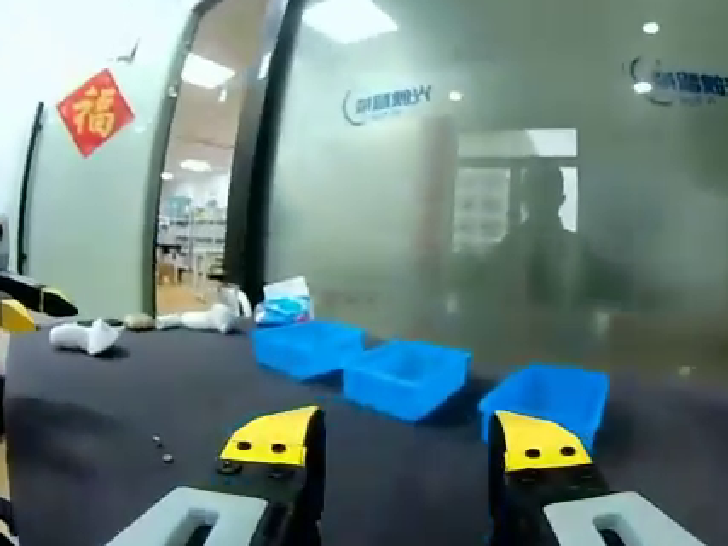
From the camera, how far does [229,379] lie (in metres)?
0.477

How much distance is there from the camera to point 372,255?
2.580ft

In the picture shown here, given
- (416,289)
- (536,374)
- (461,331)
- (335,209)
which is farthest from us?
(335,209)

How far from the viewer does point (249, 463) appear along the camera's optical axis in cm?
7.6

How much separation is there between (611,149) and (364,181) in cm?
52.2

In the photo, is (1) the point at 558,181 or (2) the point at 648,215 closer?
(2) the point at 648,215

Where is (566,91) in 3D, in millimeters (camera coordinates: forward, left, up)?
(513, -358, 324)

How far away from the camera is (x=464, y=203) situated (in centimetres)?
65.1

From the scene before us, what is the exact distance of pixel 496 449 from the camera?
0.291 feet

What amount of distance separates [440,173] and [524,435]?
0.652m

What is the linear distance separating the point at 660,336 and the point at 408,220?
0.533 m

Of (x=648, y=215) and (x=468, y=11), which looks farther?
(x=468, y=11)

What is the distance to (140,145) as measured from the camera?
1492 mm

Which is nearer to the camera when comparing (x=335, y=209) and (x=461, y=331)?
(x=461, y=331)

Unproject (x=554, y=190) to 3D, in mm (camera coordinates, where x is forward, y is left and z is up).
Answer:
(544, -325, 139)

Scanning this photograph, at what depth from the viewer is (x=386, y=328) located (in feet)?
2.537

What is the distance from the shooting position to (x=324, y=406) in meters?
0.425

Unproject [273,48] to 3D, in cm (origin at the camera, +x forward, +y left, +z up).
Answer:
(94.6, 30.4, 68.6)

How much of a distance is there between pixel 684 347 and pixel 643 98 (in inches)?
17.11

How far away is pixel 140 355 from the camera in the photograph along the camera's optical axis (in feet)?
1.645

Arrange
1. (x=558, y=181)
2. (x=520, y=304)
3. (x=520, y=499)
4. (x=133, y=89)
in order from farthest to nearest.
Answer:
(x=133, y=89)
(x=520, y=304)
(x=558, y=181)
(x=520, y=499)

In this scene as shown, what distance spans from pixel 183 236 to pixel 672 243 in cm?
192.2

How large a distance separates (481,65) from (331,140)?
0.408 metres
